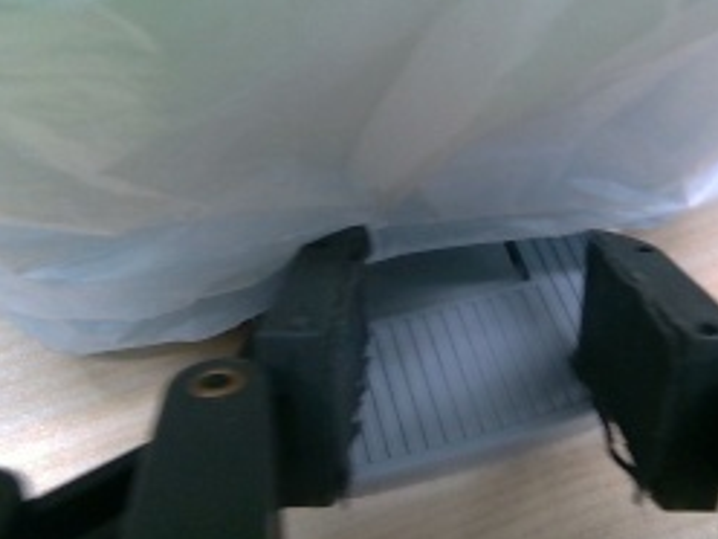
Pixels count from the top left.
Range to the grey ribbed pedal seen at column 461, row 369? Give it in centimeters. 11.2
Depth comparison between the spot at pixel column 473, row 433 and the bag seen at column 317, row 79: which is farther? spot at pixel column 473, row 433
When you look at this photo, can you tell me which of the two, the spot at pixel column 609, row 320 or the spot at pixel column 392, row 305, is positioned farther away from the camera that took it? spot at pixel column 392, row 305
